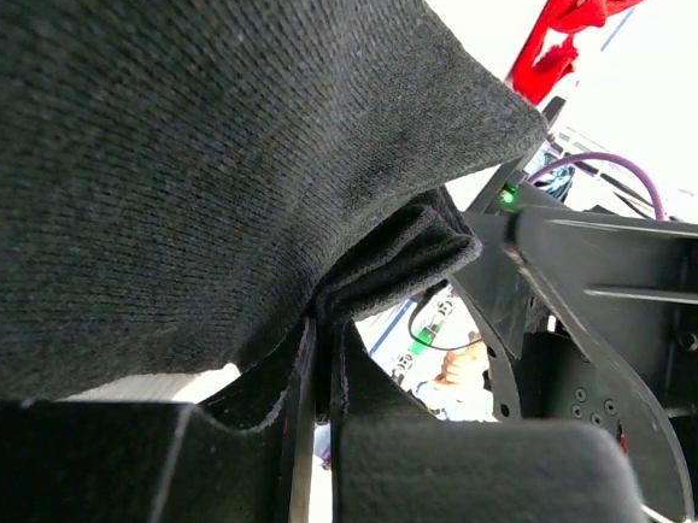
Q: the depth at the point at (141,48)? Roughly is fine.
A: 6cm
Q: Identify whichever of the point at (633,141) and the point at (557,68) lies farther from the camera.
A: The point at (633,141)
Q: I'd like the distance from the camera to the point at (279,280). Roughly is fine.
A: 13cm
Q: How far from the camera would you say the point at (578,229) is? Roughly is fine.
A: 15cm
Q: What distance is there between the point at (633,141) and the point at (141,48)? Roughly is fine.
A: 72cm
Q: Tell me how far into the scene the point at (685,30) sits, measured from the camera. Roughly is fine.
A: 48cm
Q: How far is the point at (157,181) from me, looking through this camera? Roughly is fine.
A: 7cm
